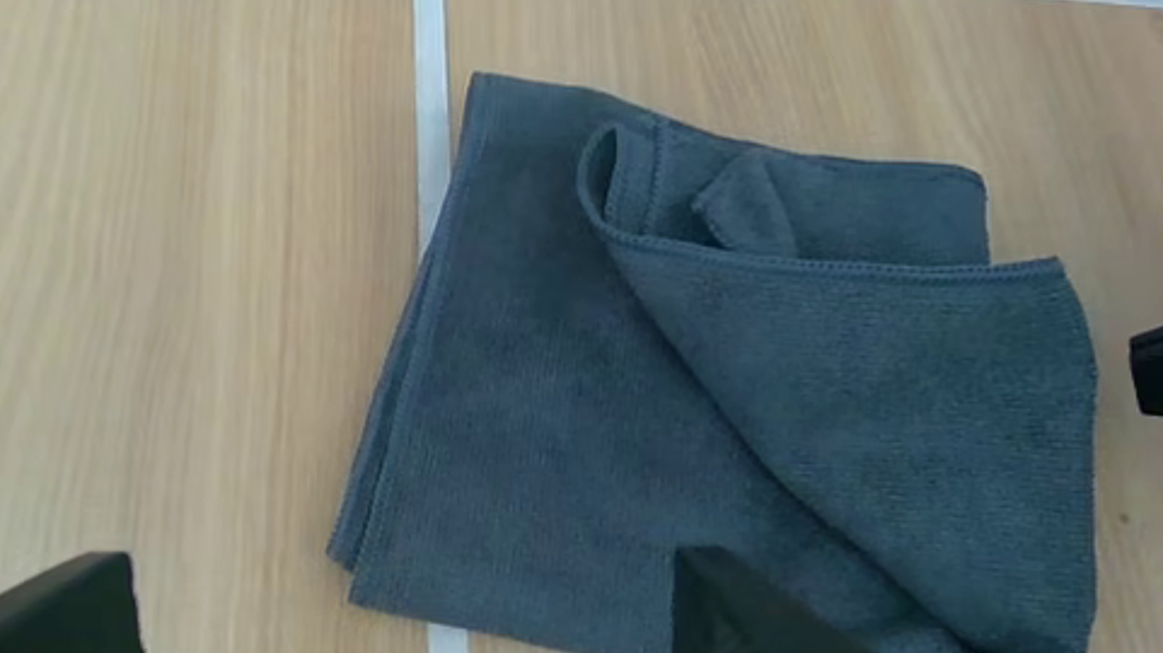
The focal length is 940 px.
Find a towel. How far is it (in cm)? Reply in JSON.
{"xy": [678, 334], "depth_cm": 29.8}
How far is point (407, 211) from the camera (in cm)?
32.8
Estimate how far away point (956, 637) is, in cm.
29.8
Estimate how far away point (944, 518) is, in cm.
29.3
